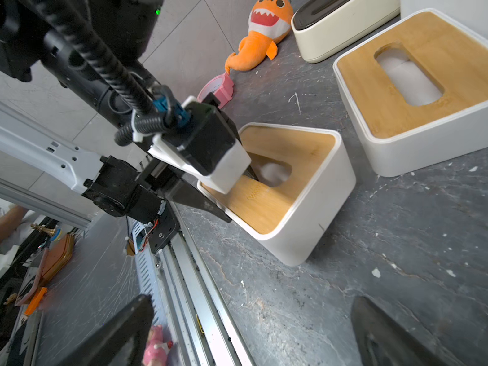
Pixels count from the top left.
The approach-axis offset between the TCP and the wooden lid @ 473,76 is 15 cm.
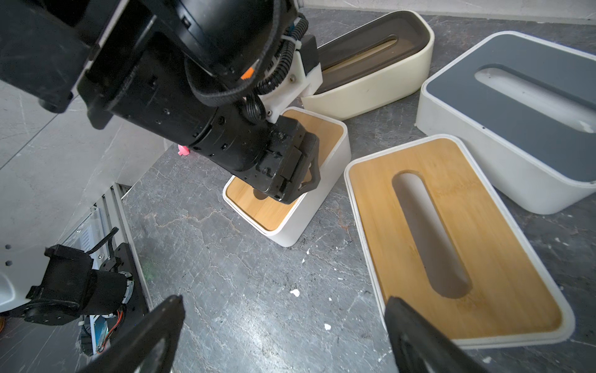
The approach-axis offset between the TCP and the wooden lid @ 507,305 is 4 cm.
